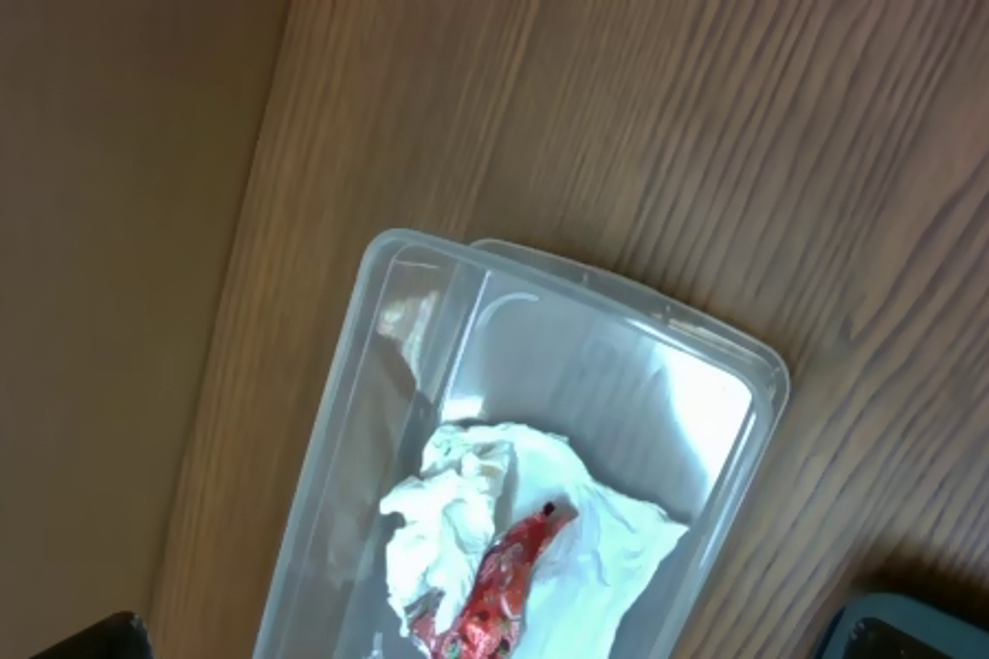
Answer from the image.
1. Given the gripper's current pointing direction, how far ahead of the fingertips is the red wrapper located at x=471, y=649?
242 mm
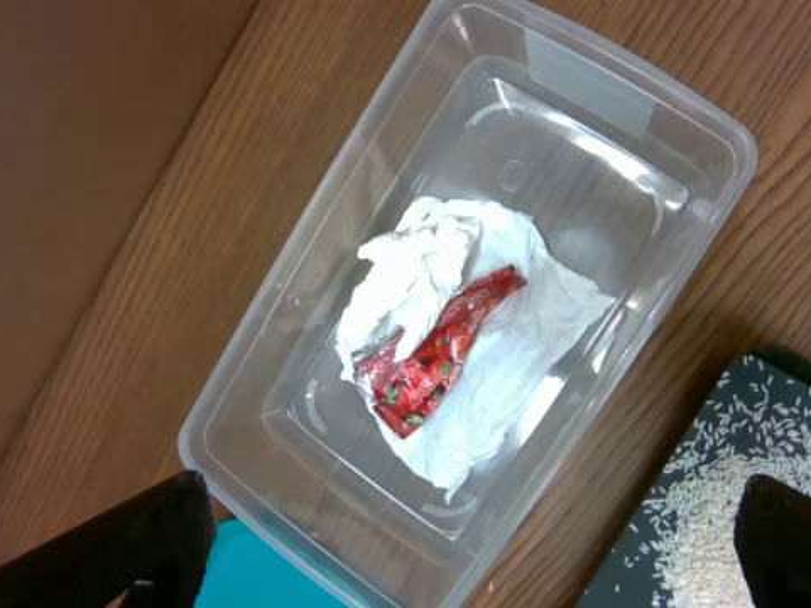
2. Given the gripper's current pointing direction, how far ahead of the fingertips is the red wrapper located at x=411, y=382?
242 mm
